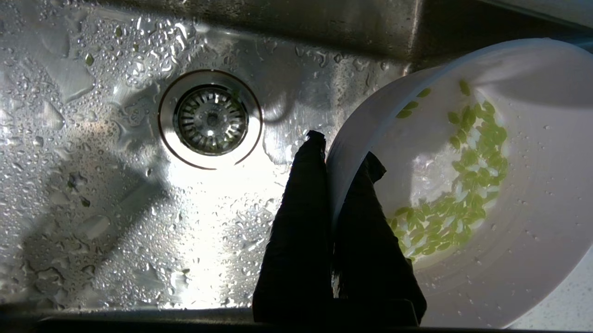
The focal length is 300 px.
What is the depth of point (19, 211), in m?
0.344
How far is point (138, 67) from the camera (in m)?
0.320
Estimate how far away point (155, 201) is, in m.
0.370
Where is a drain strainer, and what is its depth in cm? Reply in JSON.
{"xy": [209, 111], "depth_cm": 35.0}
